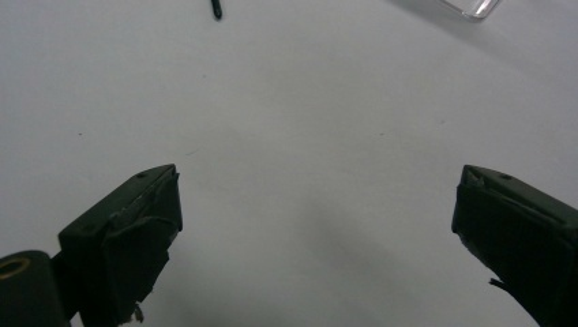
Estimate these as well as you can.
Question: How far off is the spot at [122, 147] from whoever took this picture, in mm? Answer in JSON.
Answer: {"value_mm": 170}

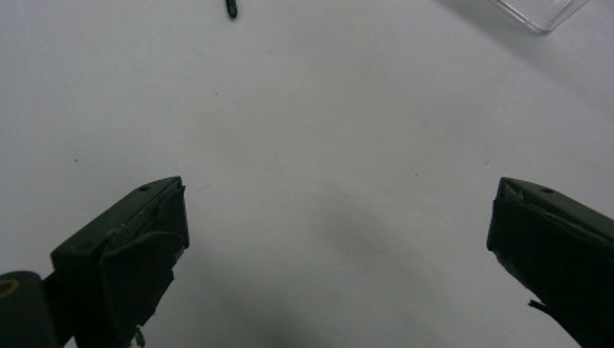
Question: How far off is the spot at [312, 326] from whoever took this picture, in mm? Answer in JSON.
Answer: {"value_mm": 147}

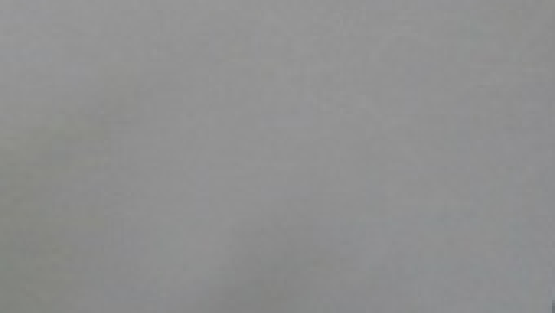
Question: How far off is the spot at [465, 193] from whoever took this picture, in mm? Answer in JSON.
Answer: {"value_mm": 209}

